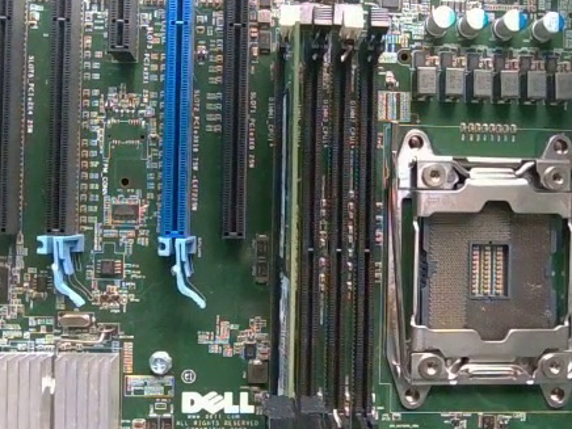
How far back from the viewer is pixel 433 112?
0.198 m

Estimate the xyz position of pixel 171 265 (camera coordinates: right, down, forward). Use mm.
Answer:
(-42, 19, 189)

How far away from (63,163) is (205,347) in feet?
0.275

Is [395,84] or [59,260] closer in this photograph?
[59,260]

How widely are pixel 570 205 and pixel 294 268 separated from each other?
105 mm

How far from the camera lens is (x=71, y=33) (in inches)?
7.20

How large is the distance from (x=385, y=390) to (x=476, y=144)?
0.326ft

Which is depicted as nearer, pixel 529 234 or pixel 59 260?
pixel 59 260

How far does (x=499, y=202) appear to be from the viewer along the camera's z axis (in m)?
0.195

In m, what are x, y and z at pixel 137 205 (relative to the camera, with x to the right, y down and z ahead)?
(-0.055, -0.003, 0.189)

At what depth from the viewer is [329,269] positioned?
0.191m

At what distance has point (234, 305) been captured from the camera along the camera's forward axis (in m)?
0.191

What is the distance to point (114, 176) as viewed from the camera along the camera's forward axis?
0.188 meters

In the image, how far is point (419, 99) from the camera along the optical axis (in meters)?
0.196

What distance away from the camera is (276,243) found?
0.192m

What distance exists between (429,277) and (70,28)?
0.159 m

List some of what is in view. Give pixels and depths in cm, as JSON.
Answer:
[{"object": "motherboard", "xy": [134, 328], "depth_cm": 18.8}, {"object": "empty CPU socket", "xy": [493, 263], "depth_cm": 19.6}]
